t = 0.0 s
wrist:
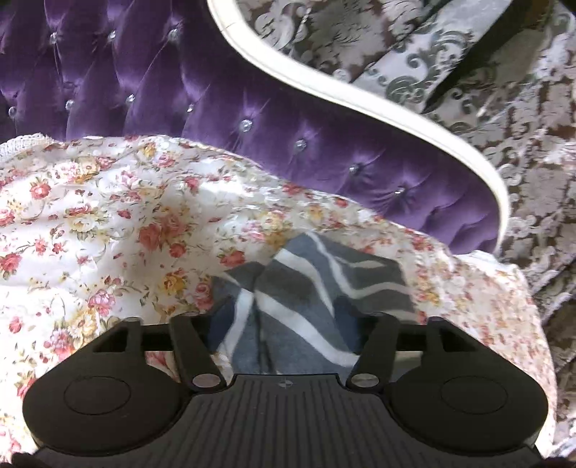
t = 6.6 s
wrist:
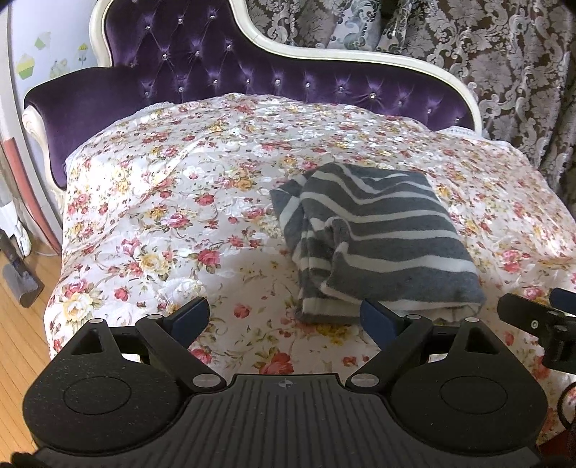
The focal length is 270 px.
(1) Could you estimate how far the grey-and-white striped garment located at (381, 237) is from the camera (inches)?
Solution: 8.6 inches or so.
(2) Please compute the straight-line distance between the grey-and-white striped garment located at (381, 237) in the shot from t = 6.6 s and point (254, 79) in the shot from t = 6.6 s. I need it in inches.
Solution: Somewhere around 27.4 inches.
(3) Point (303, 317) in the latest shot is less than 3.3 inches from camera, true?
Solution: No
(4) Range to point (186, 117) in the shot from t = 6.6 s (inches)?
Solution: Roughly 20.8 inches from the viewpoint.
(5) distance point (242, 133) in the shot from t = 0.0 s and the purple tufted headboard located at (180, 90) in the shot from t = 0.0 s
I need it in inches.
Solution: Just about 4.6 inches.
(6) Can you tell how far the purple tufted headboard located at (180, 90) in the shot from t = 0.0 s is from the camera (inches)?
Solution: Around 12.8 inches.
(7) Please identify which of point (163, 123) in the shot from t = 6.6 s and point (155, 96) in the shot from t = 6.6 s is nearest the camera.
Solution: Pretty sure it's point (163, 123) in the shot from t = 6.6 s.
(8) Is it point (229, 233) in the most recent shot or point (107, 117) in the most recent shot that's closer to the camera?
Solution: Point (229, 233) in the most recent shot is in front.
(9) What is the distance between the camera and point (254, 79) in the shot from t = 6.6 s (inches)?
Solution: I'd say 27.3 inches.
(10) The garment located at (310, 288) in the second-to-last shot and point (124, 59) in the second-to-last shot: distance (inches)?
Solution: Somewhere around 15.3 inches.
